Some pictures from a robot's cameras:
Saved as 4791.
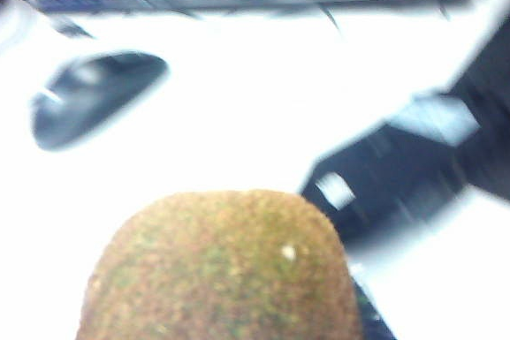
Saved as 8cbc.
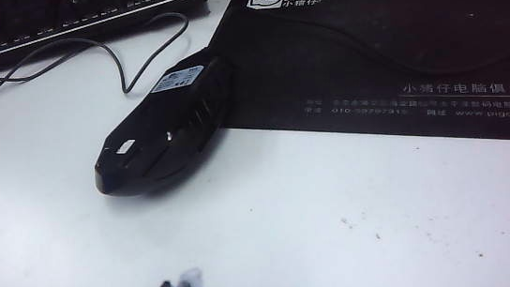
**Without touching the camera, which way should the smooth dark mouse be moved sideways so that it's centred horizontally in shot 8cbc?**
right

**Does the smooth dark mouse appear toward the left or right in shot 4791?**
left

